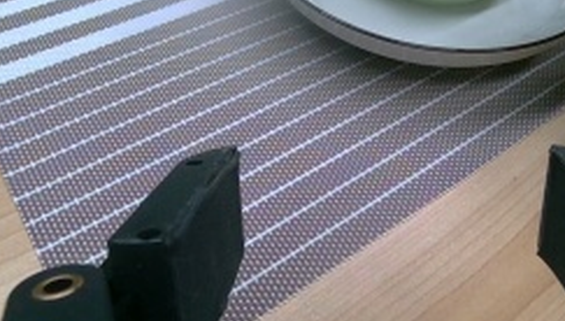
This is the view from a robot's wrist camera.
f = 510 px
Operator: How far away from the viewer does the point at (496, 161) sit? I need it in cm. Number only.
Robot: 20.1
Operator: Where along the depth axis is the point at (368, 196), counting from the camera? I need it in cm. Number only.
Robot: 19.3
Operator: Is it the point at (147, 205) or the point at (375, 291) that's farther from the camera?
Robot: point at (375, 291)
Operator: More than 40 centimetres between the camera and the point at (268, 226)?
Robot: no
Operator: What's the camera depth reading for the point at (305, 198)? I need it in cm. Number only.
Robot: 19.3
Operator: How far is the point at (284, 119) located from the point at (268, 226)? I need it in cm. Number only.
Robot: 5.2
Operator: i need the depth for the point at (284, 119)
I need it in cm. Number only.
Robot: 21.7
